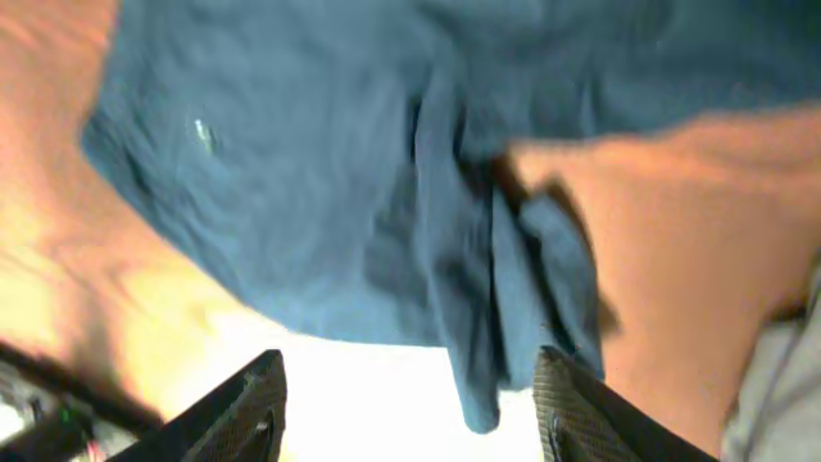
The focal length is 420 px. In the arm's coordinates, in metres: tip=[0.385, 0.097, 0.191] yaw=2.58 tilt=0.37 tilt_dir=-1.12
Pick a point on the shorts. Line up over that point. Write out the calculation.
Shorts: at (321, 193)
Going straight down, the gripper lands at: (500, 216)
Gap right in the image: about -0.138 m
Gap up in the image: about 0.008 m
Image right, in the arm's axes = (cos(yaw), sin(yaw)) = (cos(2.58), sin(2.58)) = (-0.846, 0.533)
Image up, in the arm's axes = (-sin(yaw), cos(yaw)) = (-0.533, -0.846)
Move = gap right * image right + gap up * image up = -0.138 * (-0.846, 0.533) + 0.008 * (-0.533, -0.846) = (0.112, -0.080) m
New position = tip + move = (0.385, 0.097) + (0.112, -0.080) = (0.497, 0.017) m
Distance to move = sqrt(0.112^2 + (-0.080)^2) = 0.138 m
Lined up before the move (within 0.02 m)? 0.138 >= 0.02, so no
